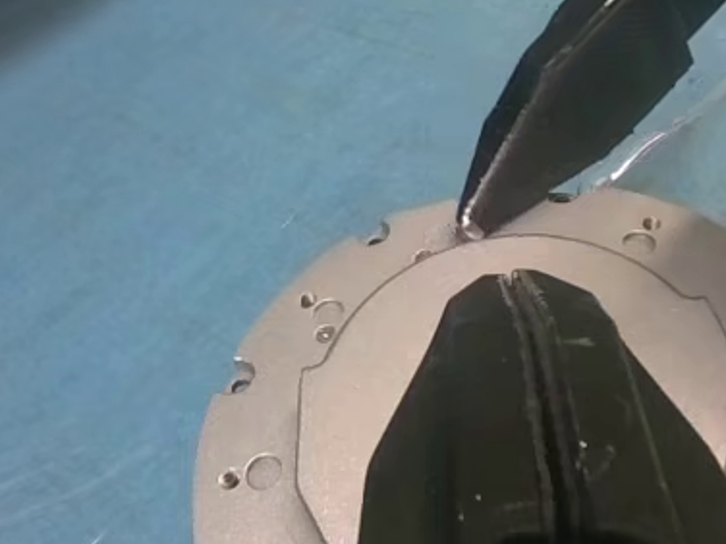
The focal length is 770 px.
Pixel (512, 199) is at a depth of 12.7 centimetres.
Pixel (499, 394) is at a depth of 6.7 centimetres.
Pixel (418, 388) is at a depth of 7.5 centimetres.
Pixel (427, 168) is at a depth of 20.0 centimetres.
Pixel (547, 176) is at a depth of 12.3 centimetres.
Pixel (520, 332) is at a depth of 7.6 centimetres.
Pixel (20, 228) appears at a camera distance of 22.8 centimetres.
